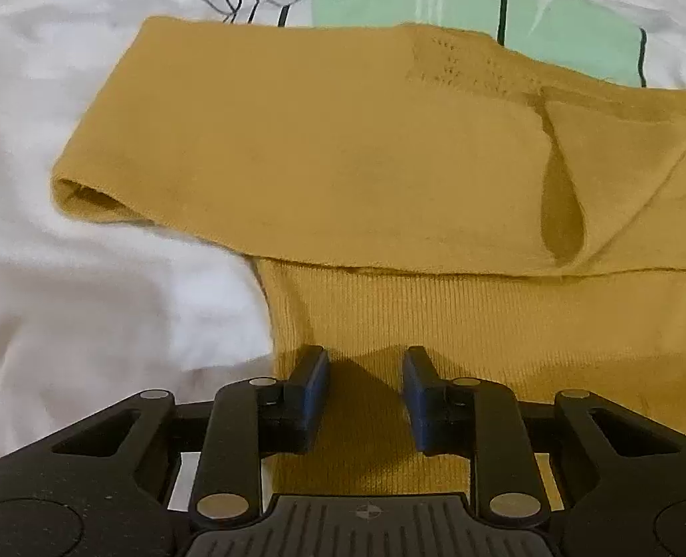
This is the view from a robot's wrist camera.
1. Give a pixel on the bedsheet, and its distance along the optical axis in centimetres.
<7, 268>, 15 cm
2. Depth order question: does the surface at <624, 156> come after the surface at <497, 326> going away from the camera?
Yes
